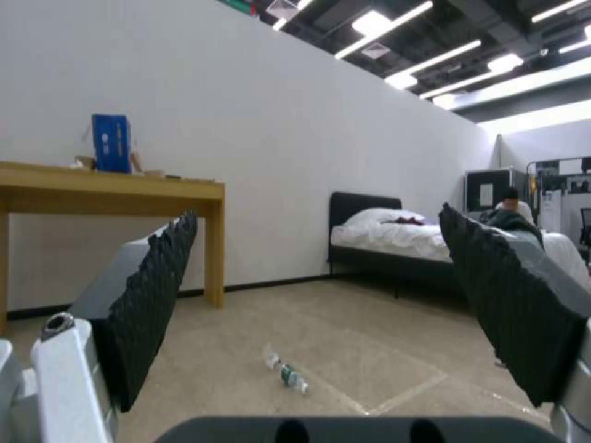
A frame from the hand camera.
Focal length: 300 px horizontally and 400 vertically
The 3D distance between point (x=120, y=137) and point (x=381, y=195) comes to 10.9 ft.
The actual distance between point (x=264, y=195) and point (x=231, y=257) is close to 2.0 ft.
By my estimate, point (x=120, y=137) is 6.8 ft from the camera.
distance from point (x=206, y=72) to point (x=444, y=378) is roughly 8.6 ft
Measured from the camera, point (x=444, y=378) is 4.9 ft away.
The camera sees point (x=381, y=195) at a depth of 14.2 ft.
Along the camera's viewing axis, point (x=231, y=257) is 9.7 ft out.
